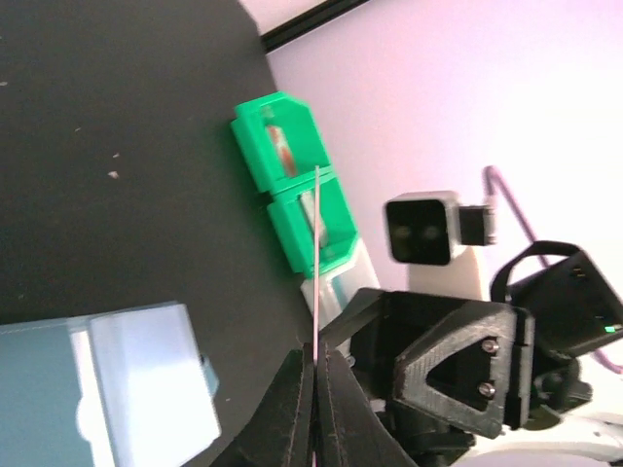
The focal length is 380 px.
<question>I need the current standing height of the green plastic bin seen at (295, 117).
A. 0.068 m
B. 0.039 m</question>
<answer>A.</answer>
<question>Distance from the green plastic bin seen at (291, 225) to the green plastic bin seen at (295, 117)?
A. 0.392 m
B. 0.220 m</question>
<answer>B.</answer>
